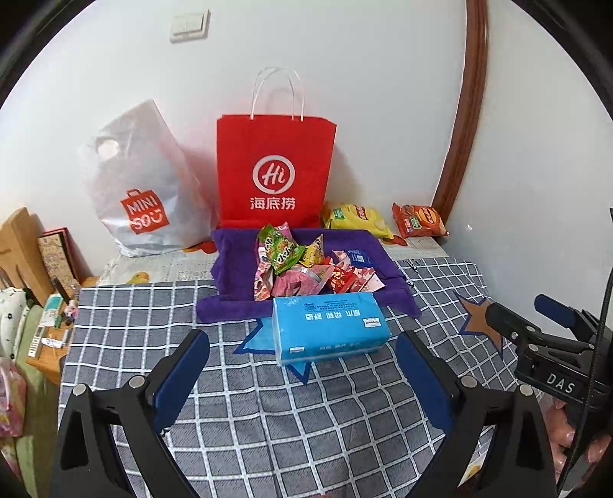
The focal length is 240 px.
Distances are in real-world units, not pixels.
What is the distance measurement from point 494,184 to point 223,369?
0.800 m

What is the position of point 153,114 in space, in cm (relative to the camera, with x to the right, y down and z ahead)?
(-25.4, -26.0, 27.9)

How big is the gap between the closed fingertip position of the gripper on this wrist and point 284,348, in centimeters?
16.0

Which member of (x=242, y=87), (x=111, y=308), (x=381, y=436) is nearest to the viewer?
(x=381, y=436)

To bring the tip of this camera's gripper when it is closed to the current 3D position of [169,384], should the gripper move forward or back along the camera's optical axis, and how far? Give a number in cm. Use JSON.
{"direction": "back", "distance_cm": 6.3}

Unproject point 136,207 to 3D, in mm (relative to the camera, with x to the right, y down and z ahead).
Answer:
(-329, -117, 371)

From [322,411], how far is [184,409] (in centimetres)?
17.7

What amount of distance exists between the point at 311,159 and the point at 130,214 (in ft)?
1.269

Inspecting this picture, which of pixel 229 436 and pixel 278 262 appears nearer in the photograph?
pixel 229 436

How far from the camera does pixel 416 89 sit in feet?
1.517

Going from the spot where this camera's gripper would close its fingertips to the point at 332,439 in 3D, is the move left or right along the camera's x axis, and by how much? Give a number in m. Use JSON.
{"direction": "right", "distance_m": 0.037}

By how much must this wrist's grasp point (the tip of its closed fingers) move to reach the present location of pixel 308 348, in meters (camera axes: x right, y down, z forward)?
(0.008, 0.068, 0.152)

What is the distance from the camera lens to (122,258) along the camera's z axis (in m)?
0.425

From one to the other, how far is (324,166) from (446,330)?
0.404 meters

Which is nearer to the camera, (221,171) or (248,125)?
(248,125)

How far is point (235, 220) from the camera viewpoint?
19.53 inches

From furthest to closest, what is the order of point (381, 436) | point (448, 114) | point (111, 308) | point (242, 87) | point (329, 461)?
point (448, 114)
point (242, 87)
point (111, 308)
point (381, 436)
point (329, 461)

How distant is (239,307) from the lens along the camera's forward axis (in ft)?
1.106

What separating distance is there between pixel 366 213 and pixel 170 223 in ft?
1.590

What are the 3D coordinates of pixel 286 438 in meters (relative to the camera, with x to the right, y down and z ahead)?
(-0.019, 0.205, 0.226)

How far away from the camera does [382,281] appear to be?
17.92 inches

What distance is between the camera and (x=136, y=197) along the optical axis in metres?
0.354

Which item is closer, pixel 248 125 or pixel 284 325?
pixel 284 325

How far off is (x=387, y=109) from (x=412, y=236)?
37.5 cm

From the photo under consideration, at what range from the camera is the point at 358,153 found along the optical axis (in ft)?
1.879

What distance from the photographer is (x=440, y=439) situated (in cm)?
22.3

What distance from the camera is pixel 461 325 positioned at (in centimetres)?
38.6
